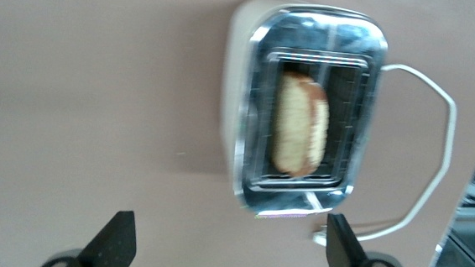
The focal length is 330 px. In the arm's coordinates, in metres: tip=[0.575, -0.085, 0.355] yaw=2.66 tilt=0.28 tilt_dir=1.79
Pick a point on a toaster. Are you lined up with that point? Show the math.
Toaster: at (265, 38)
Going straight down, the gripper lands at: (203, 67)
Error right in the image: about 0.056 m
Error up in the image: about 0.066 m
Image right, in the arm's axes = (cos(yaw), sin(yaw)) = (cos(2.66), sin(2.66)) = (-0.886, 0.463)
Image up, in the arm's axes = (-sin(yaw), cos(yaw)) = (-0.463, -0.886)
Move = error right * image right + error up * image up = 0.056 * (-0.886, 0.463) + 0.066 * (-0.463, -0.886) = (-0.080, -0.033) m
Goal = tip + move = (0.575, -0.085) + (-0.080, -0.033) = (0.495, -0.118) m
Distance to move = sqrt((-0.080)^2 + (-0.033)^2) = 0.087 m
Lined up (within 0.02 m)? 0.087 >= 0.02, so no
